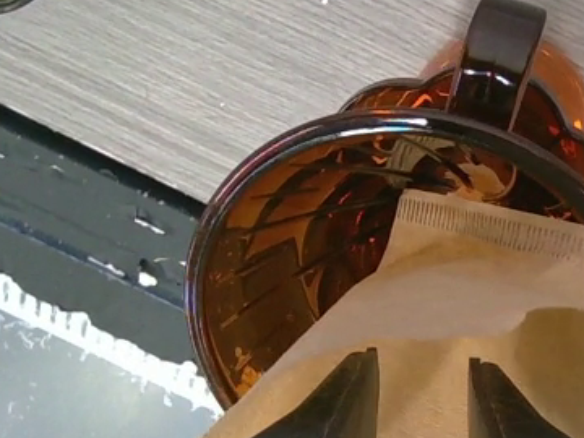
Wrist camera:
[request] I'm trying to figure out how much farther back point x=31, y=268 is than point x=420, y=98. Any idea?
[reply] 11.2 in
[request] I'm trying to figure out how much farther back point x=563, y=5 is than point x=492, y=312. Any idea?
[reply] 7.2 in
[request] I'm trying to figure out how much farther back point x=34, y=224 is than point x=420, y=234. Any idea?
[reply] 12.4 in
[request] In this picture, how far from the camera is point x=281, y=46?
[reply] 14.1 in
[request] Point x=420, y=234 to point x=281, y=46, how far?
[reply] 9.0 in
